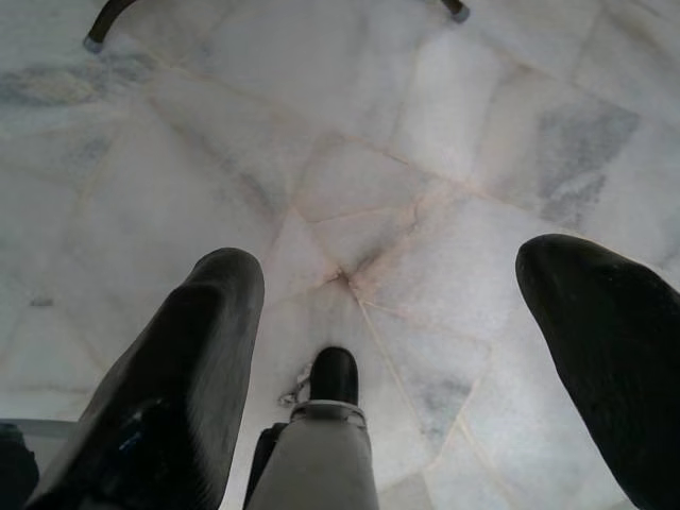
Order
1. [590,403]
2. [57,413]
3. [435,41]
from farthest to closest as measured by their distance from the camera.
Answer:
[435,41], [57,413], [590,403]

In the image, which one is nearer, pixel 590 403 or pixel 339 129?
pixel 590 403

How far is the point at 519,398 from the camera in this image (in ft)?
2.17

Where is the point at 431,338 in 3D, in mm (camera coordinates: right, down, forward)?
(141, 132, 664)

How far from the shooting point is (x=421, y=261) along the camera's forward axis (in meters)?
0.68

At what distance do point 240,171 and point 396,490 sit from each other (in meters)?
0.54

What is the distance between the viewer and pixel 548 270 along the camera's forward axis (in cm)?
8.9

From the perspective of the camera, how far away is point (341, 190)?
27.17 inches

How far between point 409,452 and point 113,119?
0.70m

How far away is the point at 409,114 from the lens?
0.71m

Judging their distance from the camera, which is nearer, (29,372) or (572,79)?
(29,372)

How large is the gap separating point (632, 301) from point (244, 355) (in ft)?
0.22

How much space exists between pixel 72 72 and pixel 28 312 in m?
0.39

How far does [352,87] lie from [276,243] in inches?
11.43

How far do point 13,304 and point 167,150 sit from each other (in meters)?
0.33

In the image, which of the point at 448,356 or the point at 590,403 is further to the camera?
the point at 448,356

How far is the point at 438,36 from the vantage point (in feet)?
2.41

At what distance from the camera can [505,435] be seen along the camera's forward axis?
2.141 ft

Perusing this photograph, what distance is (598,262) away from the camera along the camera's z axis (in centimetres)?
7.6

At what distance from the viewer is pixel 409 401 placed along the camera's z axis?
65.0 centimetres

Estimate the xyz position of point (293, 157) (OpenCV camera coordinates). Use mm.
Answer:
(-76, -154, 693)

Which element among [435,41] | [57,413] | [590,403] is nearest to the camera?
[590,403]

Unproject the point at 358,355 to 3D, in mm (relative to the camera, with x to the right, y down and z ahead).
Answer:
(27, 156, 656)
